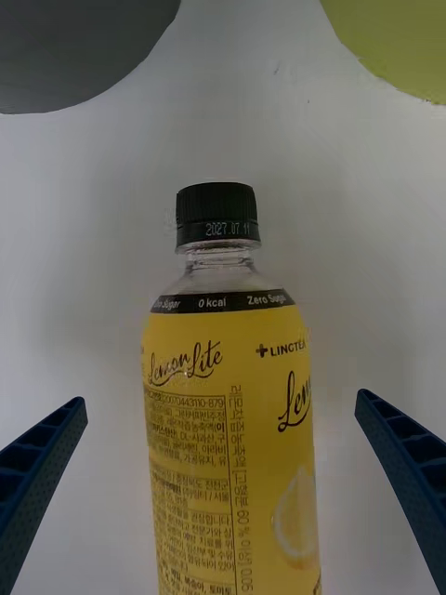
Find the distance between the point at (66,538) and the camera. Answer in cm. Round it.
Around 19 centimeters.
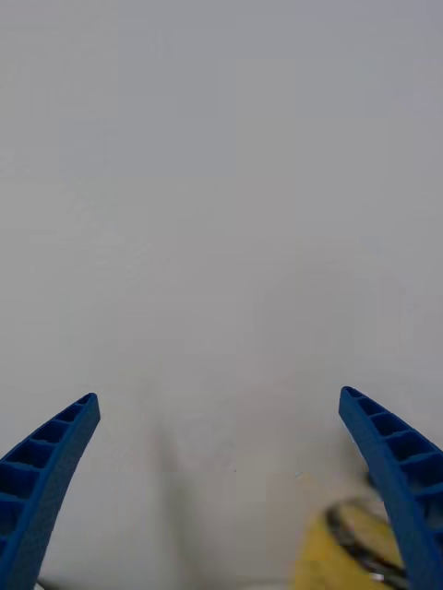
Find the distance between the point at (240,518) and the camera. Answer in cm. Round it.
Around 21 centimeters.
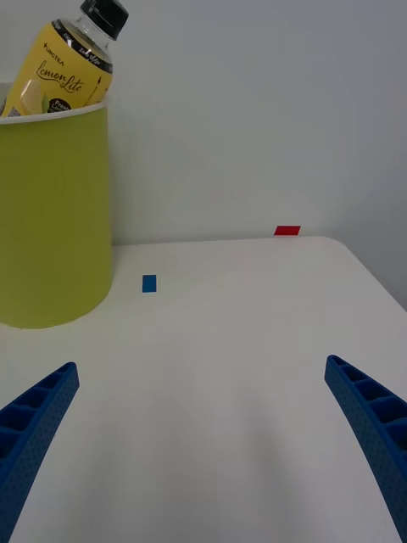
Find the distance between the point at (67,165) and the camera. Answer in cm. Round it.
Around 28 centimeters.
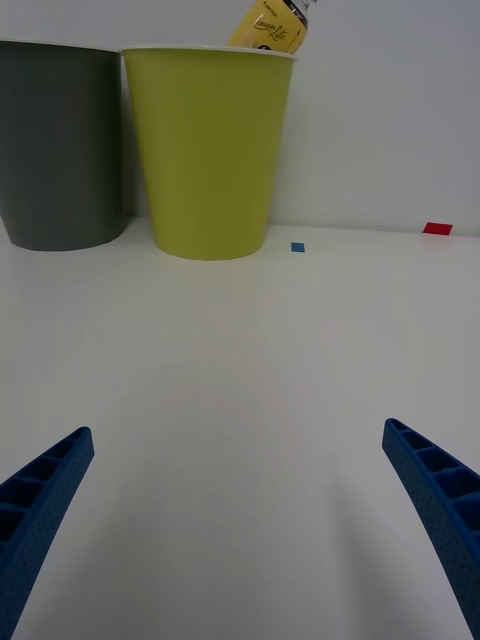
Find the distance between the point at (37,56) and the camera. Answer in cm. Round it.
Around 39 centimeters.
